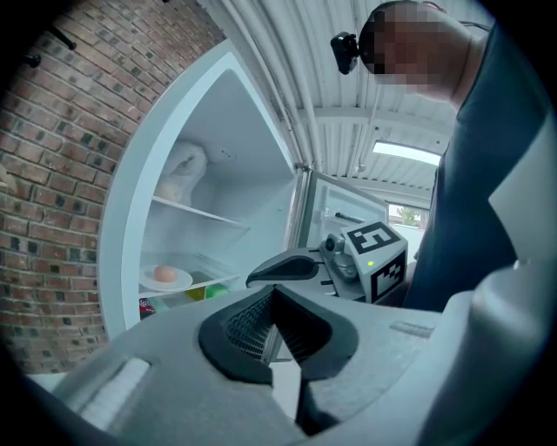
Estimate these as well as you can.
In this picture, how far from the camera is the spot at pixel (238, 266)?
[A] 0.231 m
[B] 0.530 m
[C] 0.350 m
B
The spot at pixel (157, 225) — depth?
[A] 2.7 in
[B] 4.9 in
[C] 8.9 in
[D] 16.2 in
D
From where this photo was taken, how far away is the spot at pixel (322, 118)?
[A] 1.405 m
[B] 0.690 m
A
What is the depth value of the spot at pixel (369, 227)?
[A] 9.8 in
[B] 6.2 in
B
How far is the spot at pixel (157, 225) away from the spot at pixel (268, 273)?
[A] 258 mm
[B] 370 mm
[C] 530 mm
C
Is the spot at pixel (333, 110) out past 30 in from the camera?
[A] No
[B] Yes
B
